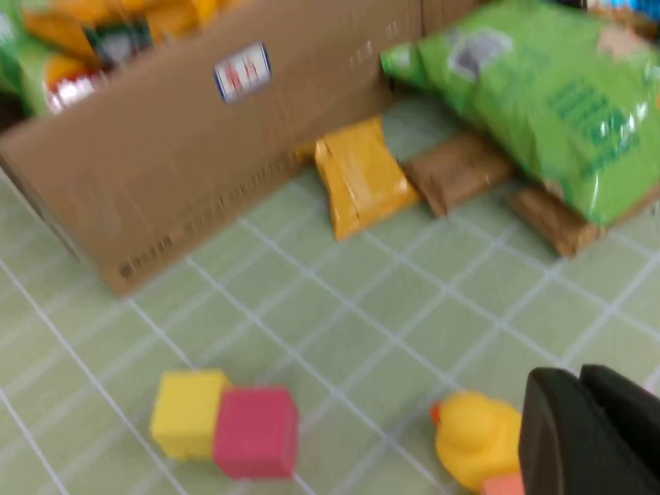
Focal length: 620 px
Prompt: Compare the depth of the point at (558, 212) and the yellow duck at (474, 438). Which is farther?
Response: The point at (558, 212)

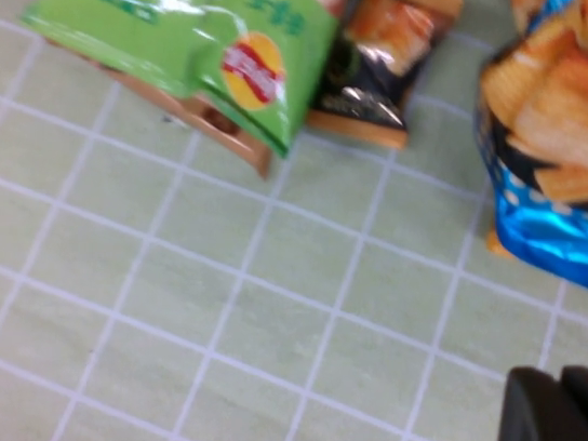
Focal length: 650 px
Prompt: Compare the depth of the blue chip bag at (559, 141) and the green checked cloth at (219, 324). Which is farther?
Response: The green checked cloth

